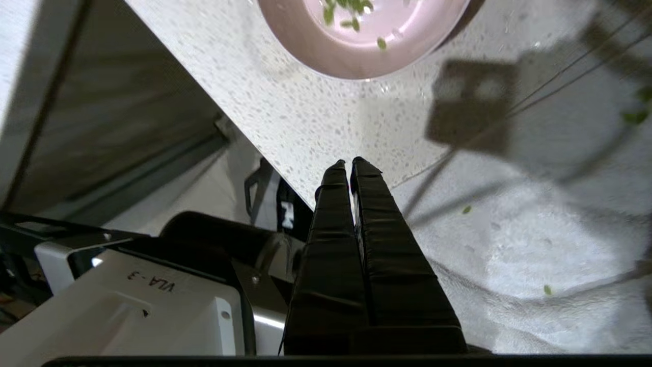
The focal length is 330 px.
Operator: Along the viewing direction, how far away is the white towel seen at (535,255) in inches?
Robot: 9 in.
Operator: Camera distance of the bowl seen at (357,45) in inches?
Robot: 9 in.
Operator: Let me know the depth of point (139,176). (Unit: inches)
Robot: 36 in.
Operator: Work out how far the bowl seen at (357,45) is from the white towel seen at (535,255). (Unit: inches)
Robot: 8 in.
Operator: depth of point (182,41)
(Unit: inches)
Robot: 10 in.
